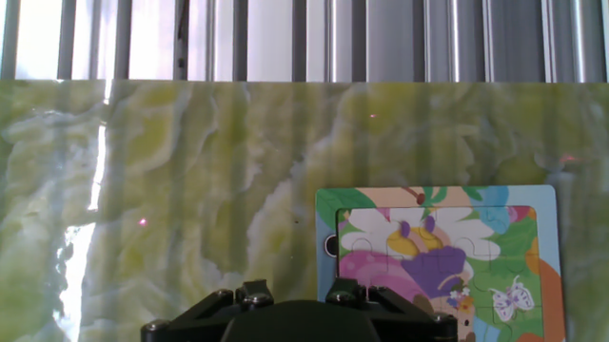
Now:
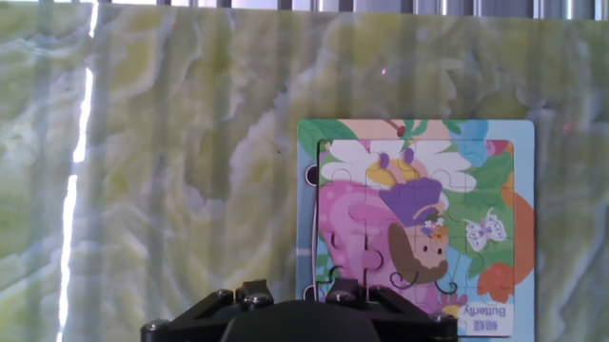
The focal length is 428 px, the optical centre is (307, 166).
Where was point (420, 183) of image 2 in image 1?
[443, 252]
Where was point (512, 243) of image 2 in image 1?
[540, 312]
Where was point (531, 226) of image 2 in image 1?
[559, 294]
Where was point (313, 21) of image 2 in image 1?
[327, 92]
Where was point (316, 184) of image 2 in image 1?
[336, 255]
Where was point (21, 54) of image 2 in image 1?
[39, 131]
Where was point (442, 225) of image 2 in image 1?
[467, 295]
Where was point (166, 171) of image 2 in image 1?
[183, 245]
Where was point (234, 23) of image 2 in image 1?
[250, 95]
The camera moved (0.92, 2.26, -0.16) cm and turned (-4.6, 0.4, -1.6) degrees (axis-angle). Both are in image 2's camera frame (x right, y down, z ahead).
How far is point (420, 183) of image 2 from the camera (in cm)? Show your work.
Match in image 1: (443, 252)
Lens distortion: small
Without the rotation = (443, 252) rotated by (4.6, -0.4, 1.6) degrees = (436, 220)
Disparity in y = 220 - 183 = 37 px
Pixels from centre = 220 - 166 = 54 px
Depth = (focal length · move down - pixels from centre · move ahead) / disparity = (428 · 2.26 - 54 · (-0.16)) / 37 = (967.28 - (-8.64)) / 37 = 975.92 / 37 = 26.4 cm
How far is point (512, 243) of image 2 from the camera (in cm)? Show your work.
Match in image 1: (540, 312)
Lens distortion: small
Without the rotation = (540, 312) rotated by (4.6, -0.4, 1.6) degrees = (527, 280)
Disparity in y = 280 - 243 = 37 px
Pixels from centre = 280 - 166 = 114 px
Depth = (focal length · move down - pixels from centre · move ahead) / disparity = (428 · 2.26 - 114 · (-0.16)) / 37 = (967.28 - (-18.24)) / 37 = 985.52 / 37 = 26.6 cm
